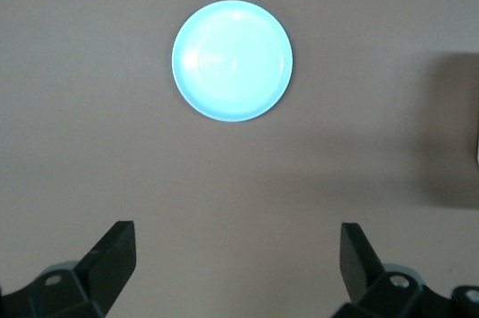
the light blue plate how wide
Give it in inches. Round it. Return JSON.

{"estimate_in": 7}

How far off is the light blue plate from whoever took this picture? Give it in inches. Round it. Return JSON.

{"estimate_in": 21}

